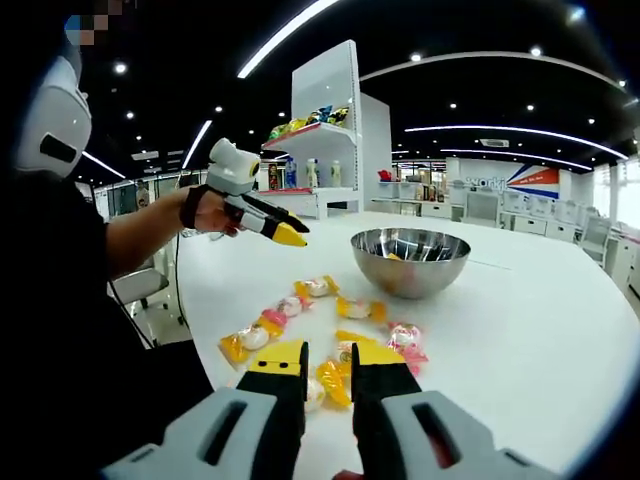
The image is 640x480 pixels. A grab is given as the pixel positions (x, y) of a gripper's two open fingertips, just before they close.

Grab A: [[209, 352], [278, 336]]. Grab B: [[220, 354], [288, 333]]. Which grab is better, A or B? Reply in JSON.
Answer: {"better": "B", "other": "finger_hits_object"}

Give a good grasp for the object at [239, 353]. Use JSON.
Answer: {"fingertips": [[244, 323], [298, 341]]}

